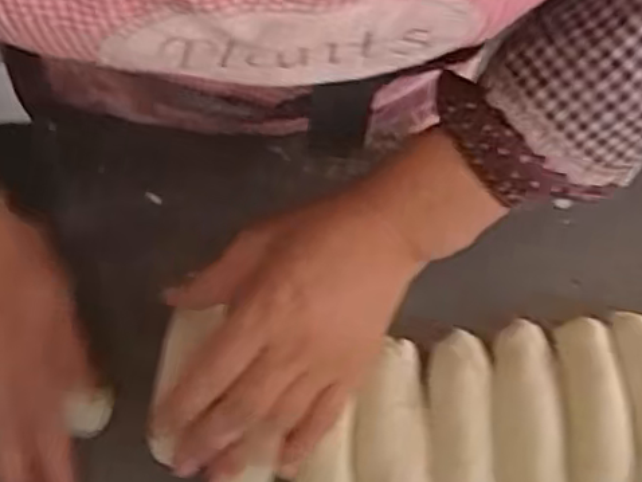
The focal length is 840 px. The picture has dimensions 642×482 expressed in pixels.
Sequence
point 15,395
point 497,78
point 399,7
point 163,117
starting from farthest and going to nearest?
point 163,117 → point 15,395 → point 497,78 → point 399,7

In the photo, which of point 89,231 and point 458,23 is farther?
point 89,231

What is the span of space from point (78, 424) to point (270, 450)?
0.368 feet

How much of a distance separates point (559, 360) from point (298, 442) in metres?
0.163

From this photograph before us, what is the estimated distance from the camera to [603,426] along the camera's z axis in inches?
18.88

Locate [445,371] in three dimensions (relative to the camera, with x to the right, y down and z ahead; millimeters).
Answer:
(71, 76, 490)

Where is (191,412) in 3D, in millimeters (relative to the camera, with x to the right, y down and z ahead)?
(-67, 88, 422)

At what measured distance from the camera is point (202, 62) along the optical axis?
311 mm

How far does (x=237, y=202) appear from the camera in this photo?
547 millimetres

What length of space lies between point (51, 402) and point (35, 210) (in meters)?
0.131

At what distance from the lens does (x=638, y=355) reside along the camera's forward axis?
0.497m

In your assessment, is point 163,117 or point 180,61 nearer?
point 180,61

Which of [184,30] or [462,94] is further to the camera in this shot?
[462,94]

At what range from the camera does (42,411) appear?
451mm

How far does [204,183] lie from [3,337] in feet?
0.552

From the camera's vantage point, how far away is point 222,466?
437 millimetres

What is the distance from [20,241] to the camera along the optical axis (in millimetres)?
466

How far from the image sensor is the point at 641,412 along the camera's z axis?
481 mm

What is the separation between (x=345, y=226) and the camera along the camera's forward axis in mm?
427

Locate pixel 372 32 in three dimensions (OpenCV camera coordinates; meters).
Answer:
(0.017, -0.071, 0.294)

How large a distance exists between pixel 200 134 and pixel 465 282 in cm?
19.7

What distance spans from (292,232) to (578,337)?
0.189 metres

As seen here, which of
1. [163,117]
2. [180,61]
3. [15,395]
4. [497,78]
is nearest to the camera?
[180,61]
